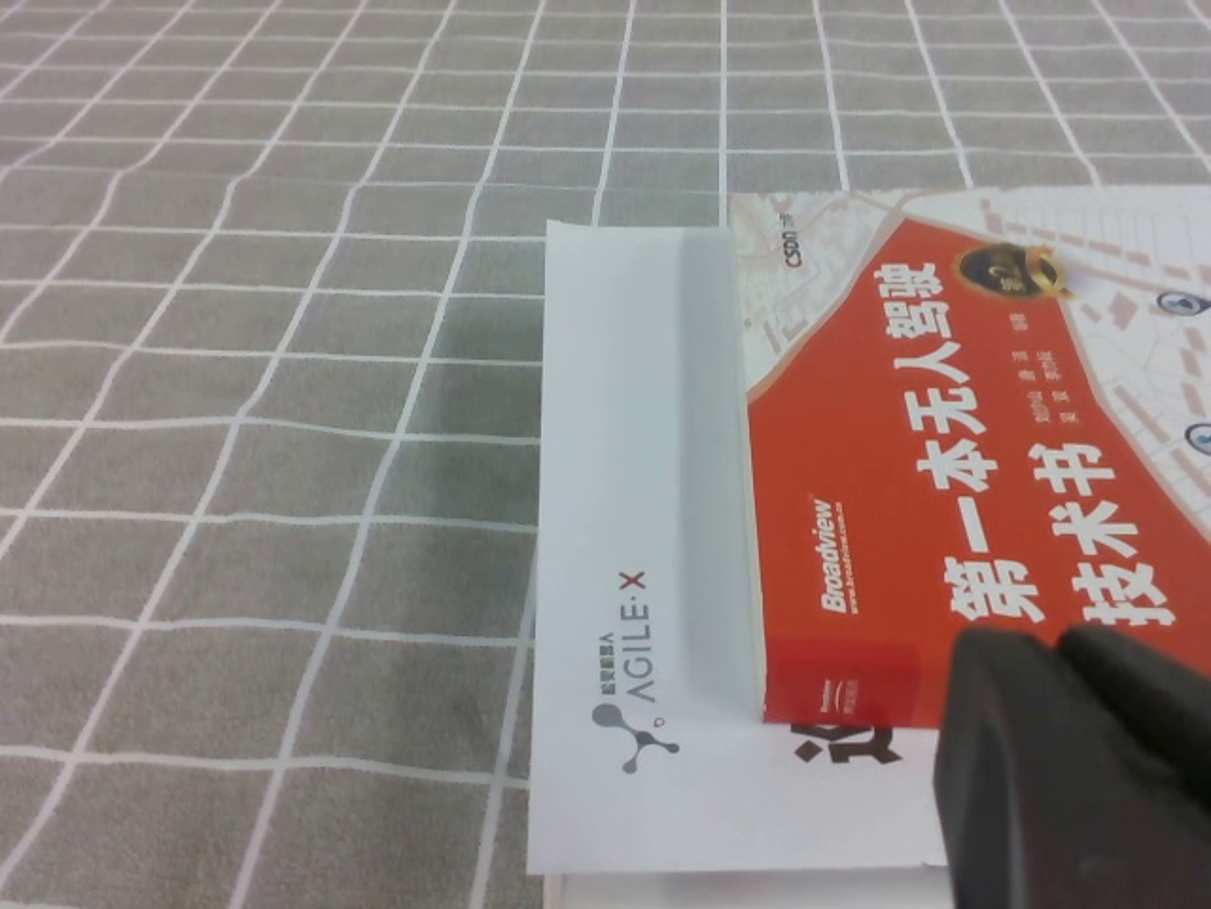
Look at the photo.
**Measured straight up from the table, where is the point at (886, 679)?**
About 2.0in

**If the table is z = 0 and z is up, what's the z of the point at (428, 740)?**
About 0.0in

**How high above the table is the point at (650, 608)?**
About 1.6in

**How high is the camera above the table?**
About 8.3in

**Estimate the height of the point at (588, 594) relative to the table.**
About 1.6in

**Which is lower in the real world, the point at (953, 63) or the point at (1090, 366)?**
The point at (953, 63)

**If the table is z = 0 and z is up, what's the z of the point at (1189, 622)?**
About 2.1in

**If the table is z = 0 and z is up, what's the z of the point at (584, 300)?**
About 1.6in

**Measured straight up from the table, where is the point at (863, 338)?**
About 2.2in

